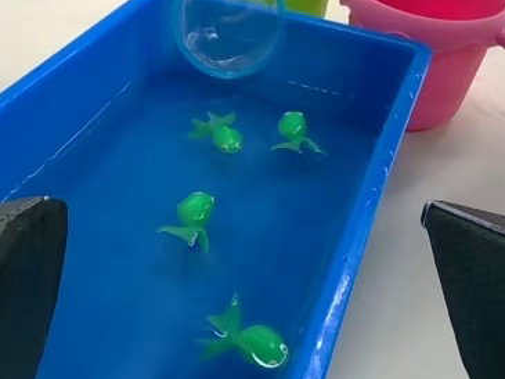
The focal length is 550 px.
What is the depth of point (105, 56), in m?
0.311
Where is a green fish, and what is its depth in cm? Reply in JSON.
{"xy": [262, 346], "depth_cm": 22.2}
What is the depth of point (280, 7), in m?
0.330
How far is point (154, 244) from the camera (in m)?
0.269
